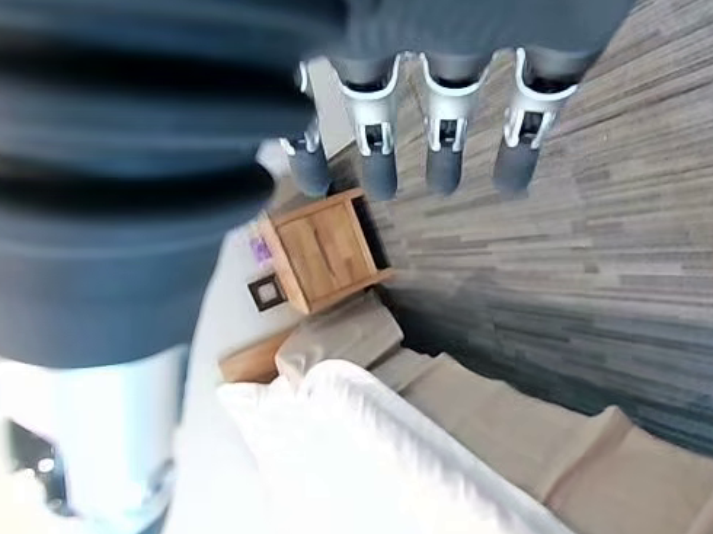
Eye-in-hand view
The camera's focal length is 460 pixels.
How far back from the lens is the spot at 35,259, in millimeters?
around 89mm

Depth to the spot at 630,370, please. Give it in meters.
around 0.969m

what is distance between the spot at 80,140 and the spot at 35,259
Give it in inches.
around 1.1in

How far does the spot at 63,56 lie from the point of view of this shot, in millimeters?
around 70mm

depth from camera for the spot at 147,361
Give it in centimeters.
around 12.6cm

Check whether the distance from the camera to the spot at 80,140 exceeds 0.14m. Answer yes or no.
no

